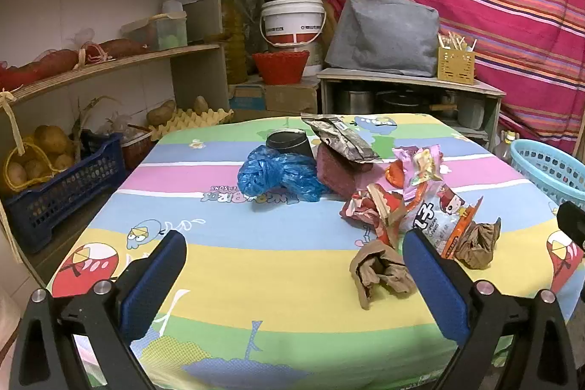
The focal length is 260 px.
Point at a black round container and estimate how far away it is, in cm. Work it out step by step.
Location: (282, 140)
Edge pixels: (267, 137), (309, 144)
Span in the image = sqrt((309 - 267)^2 + (144 - 137)^2) = 43 px
Real span ≈ 5.9 cm
Distance = focal length * real span / span in the image = 260 * 5.9 / 43 = 35.7 cm
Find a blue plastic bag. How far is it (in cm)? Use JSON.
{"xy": [267, 169], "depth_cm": 31.8}
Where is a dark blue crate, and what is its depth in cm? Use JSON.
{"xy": [75, 182], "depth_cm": 41.5}
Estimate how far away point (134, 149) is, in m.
0.609
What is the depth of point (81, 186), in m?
0.430
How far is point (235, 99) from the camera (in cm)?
99.3
